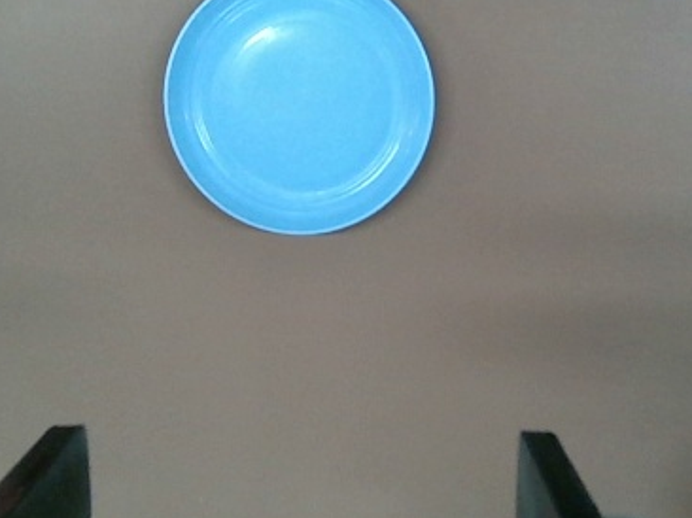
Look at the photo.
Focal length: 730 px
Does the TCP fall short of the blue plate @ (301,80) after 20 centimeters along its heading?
yep
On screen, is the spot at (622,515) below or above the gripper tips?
below
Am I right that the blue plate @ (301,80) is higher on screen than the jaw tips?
yep
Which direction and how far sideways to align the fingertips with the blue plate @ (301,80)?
left 1.1 inches
